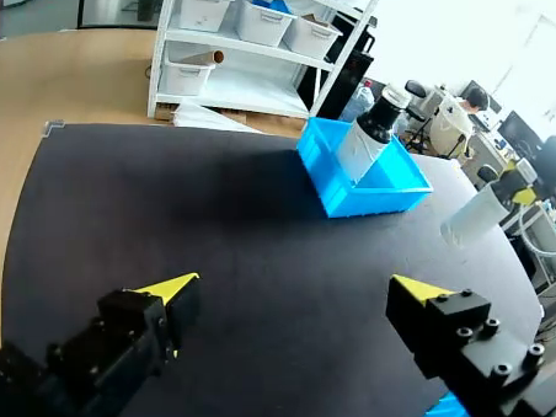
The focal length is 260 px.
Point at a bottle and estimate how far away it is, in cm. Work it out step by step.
Position in the image: (370, 134)
Edges: (356, 119), (388, 143)
Apparent size = sqrt((388 - 356)^2 + (143 - 119)^2) = 40 px
Physical size: about 5.9 cm
Distance = focal length * physical size / apparent size = 260 * 5.9 / 40 = 38.4 cm
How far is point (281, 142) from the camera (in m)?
0.478
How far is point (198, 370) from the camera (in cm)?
18.9
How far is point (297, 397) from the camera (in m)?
0.202
